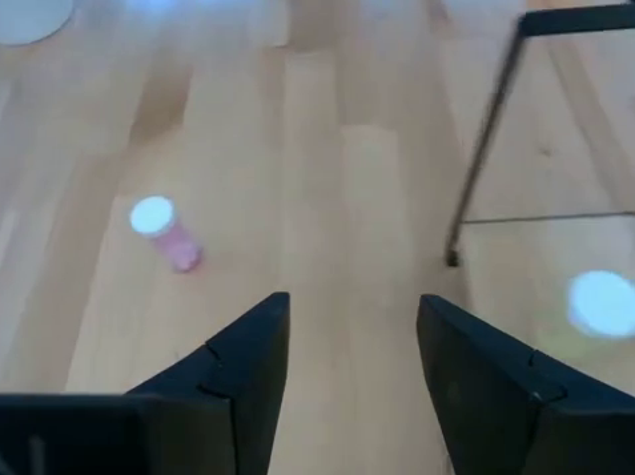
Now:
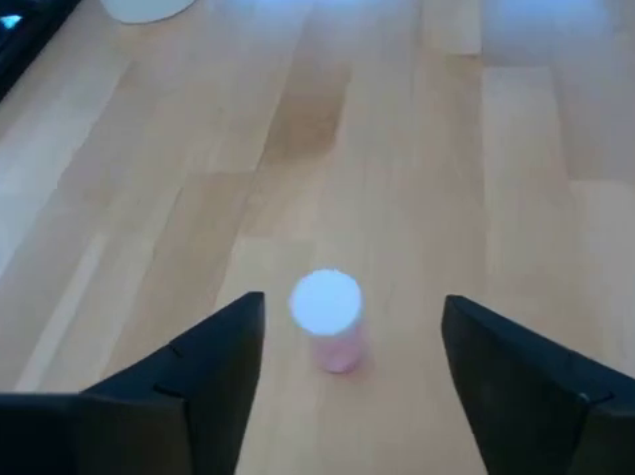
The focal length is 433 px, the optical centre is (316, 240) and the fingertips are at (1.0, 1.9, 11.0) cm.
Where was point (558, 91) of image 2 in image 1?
[338, 67]
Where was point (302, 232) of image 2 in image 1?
[160, 187]
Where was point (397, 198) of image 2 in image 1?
[225, 156]
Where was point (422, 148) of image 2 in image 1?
[243, 119]
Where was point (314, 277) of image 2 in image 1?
[147, 201]
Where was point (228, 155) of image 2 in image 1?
[103, 141]
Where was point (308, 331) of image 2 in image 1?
[141, 233]
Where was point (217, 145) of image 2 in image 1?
[94, 135]
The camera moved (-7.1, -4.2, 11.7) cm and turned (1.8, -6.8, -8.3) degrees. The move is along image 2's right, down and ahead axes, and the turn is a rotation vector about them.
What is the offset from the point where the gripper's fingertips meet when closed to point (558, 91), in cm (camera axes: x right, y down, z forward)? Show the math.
Same point in image 1: (338, 67)
Lens distortion: small
With the camera's turn undone = (338, 67) rotated by (-1.8, 6.8, 8.3) degrees = (413, 89)
Disparity in x = 413 - 558 = -145 px
Pixels from centre = 413 - 316 = 97 px
Depth = (focal length * move right - pixels from centre * move ahead) / disparity = (433 * (-7.1) - 97 * 11.7) / (-145) = (-3074.3 - 1134.9) / (-145) = -4209.2 / (-145) = 29.0 cm
Right of the camera ~ 16.4 cm
Down from the camera ~ -10.2 cm
Offset = (right, down, depth) - fingertips = (16.4, -10.2, 29.0) - (1.0, 1.9, 11.0) = (15.4, -12.1, 18.0) cm
If I closed now, would that point be between the fingertips? no
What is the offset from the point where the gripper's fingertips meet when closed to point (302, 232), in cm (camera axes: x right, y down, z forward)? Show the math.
Same point in image 1: (160, 187)
Lens distortion: small
With the camera's turn undone = (160, 187) rotated by (-1.8, 6.8, 8.3) degrees = (224, 185)
Disparity in x = 224 - 302 = -78 px
Pixels from centre = 224 - 316 = -92 px
Depth = (focal length * move right - pixels from centre * move ahead) / disparity = (433 * (-7.1) - (-92) * 11.7) / (-78) = (-3074.3 - (-1076.4)) / (-78) = -1997.9 / (-78) = 25.6 cm
Right of the camera = (x - centre x) * depth / focal length = (302 - 316) * 25.6 / 433 = -0.8 cm
Down from the camera = (y - centre y) * depth / focal length = (232 - 240) * 25.6 / 433 = -0.5 cm
Offset = (right, down, depth) - fingertips = (-0.8, -0.5, 25.6) - (1.0, 1.9, 11.0) = (-1.8, -2.4, 14.6) cm
If I closed now, would that point be between the fingertips? no
